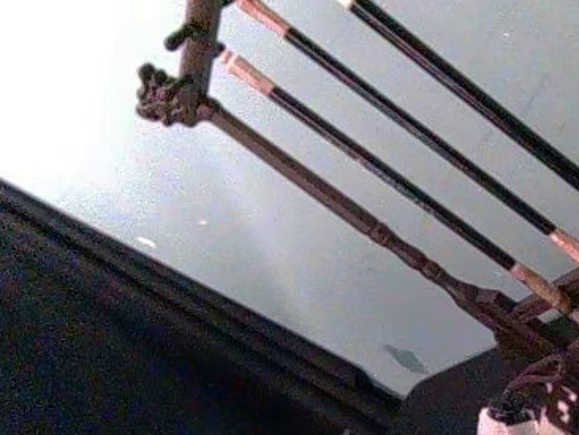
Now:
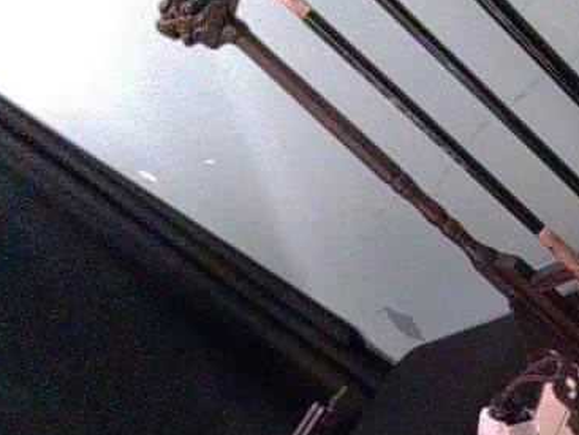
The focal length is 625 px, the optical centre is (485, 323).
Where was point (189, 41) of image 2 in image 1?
[167, 122]
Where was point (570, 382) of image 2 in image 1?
[562, 405]
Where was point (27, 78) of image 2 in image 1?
[24, 161]
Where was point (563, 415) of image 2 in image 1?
out of view
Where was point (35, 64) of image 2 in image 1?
[31, 148]
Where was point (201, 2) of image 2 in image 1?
[175, 87]
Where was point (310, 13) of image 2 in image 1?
[275, 89]
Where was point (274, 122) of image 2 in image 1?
[260, 181]
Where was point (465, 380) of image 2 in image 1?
[465, 411]
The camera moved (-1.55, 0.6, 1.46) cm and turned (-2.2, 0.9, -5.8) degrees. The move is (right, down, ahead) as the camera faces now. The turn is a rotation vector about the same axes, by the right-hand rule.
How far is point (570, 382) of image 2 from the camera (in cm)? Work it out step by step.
Same point in image 1: (562, 405)
Lens distortion: small
With the camera's turn undone = (562, 405) rotated by (2.2, -0.9, 5.8) degrees = (544, 387)
Disparity in x = 544 - 570 = -26 px
Pixels from centre = 544 - 485 = 59 px
Depth = (focal length * move right - pixels from centre * move ahead) / disparity = (625 * (-1.55) - 59 * 1.46) / (-26) = (-968.75 - 86.14) / (-26) = -1054.89 / (-26) = 40.6 cm
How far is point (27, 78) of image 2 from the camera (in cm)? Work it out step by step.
Same point in image 1: (24, 161)
Lens distortion: small
With the camera's turn undone = (24, 161) rotated by (2.2, -0.9, 5.8) degrees = (23, 85)
Disparity in y = 85 - 78 = 7 px, too small to triangulate
Depth ~ 77.5 cm
